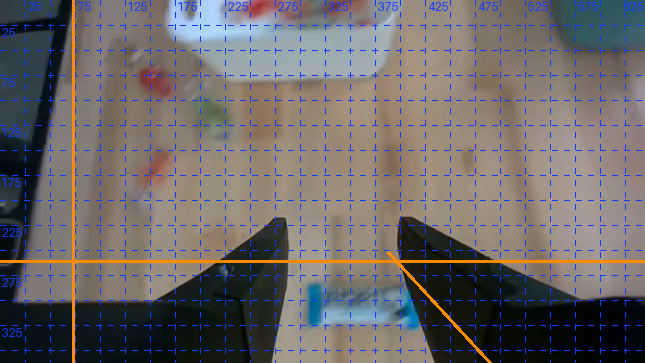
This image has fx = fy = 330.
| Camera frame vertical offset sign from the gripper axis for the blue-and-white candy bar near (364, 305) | Down |
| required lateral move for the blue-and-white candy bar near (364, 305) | Right |
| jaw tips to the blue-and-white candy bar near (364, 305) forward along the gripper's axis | 12 centimetres |
